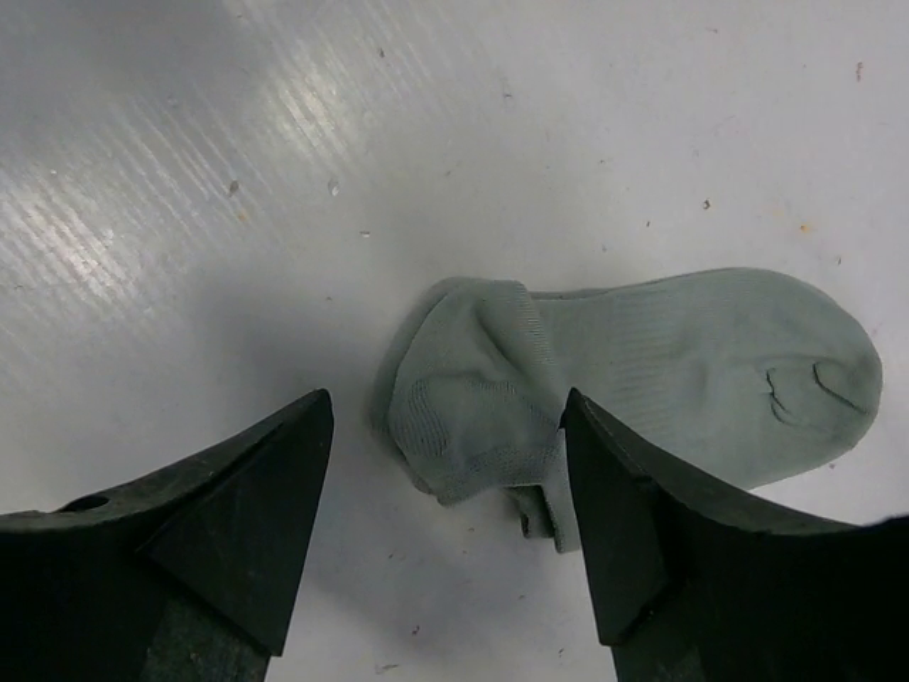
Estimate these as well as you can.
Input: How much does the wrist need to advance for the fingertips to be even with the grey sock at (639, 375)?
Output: Around 2.7 centimeters forward.
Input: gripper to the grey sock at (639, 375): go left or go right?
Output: Hmm, right.
